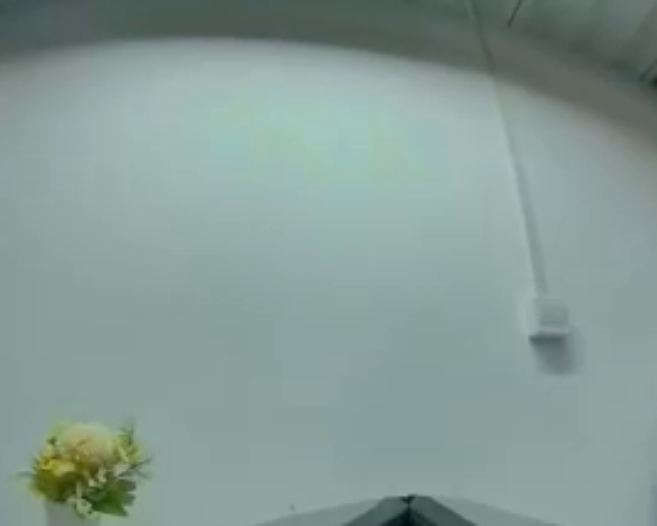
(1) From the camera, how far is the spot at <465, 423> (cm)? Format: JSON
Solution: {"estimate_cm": 60.5}
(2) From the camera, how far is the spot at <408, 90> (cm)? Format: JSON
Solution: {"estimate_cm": 102.2}
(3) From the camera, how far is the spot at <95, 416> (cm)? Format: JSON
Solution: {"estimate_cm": 60.2}
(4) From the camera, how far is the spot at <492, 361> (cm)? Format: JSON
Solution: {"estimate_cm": 66.2}
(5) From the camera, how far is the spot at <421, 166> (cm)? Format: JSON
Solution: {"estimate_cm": 88.3}
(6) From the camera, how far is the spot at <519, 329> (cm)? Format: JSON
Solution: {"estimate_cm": 69.5}
